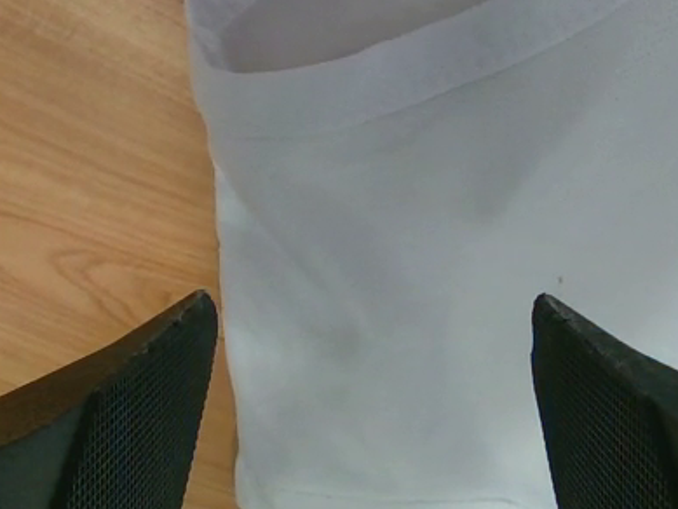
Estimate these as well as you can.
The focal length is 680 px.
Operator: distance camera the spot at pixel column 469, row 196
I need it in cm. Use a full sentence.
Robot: The spot at pixel column 469, row 196 sits 16.7 cm from the camera.
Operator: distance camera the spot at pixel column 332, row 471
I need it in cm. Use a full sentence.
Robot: The spot at pixel column 332, row 471 sits 23.4 cm from the camera.
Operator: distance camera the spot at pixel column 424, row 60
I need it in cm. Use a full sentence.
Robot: The spot at pixel column 424, row 60 sits 14.6 cm from the camera.
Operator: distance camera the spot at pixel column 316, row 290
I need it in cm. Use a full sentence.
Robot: The spot at pixel column 316, row 290 sits 18.7 cm from the camera.
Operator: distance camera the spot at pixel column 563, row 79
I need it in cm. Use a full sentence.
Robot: The spot at pixel column 563, row 79 sits 14.7 cm from the camera.
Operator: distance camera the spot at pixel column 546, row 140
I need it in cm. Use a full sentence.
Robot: The spot at pixel column 546, row 140 sits 15.7 cm from the camera.
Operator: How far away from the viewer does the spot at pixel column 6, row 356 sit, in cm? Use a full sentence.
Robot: The z-distance from the camera to the spot at pixel column 6, row 356 is 20.8 cm.
